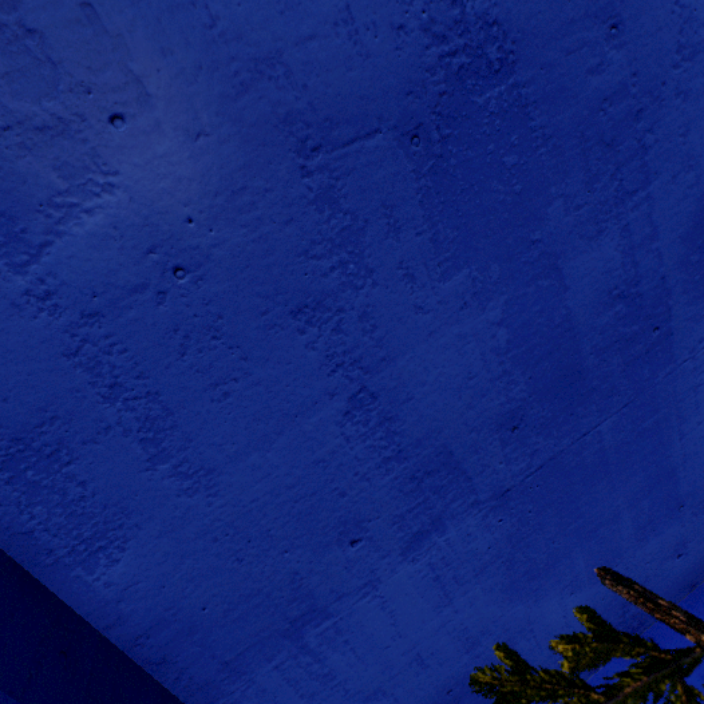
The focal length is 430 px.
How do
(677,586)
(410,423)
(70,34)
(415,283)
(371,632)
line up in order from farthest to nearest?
1. (677,586)
2. (371,632)
3. (410,423)
4. (415,283)
5. (70,34)

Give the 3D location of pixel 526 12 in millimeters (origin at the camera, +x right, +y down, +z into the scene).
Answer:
(678, -1325, 1809)

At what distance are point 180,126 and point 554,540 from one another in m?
2.94

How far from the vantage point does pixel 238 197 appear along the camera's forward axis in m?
1.54

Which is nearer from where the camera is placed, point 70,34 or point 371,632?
point 70,34

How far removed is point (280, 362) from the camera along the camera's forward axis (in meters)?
1.73

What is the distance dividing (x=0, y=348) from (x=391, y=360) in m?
1.45

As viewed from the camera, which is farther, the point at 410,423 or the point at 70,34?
the point at 410,423

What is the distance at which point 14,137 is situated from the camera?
1.26m

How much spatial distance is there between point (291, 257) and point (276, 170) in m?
0.30

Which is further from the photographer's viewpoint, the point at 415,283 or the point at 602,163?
the point at 602,163

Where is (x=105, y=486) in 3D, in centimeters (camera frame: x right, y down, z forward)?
(-95, 52, 157)

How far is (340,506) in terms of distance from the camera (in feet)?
6.60

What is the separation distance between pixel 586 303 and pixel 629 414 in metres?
0.86

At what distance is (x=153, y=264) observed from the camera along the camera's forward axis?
1475 mm

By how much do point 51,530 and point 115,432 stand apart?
17.9 inches

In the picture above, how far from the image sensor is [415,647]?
2.45m

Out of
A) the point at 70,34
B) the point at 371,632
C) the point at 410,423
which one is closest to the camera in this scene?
the point at 70,34

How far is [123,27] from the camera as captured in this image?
4.29ft

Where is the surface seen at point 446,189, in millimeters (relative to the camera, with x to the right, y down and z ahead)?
(384, -668, 1848)

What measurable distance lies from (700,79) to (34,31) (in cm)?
279

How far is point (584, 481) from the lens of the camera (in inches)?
105

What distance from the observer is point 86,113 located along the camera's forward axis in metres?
1.31
